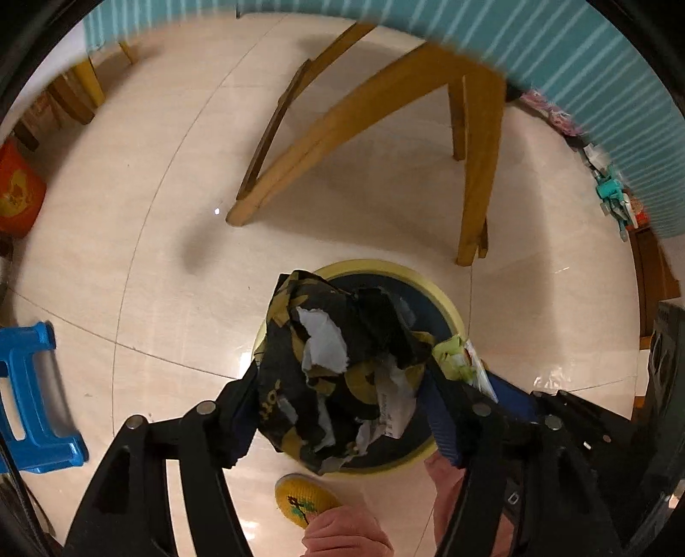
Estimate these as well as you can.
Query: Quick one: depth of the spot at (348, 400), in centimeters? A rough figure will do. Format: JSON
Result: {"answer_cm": 8}
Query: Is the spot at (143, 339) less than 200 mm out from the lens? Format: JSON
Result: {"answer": false}
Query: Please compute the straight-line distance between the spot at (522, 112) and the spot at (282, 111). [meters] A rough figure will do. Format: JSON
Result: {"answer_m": 1.14}
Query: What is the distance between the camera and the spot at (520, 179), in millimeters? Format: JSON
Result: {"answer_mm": 675}
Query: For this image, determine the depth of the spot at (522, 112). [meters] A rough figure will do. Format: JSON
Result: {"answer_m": 0.79}
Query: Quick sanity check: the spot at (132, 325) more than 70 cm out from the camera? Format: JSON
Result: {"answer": false}
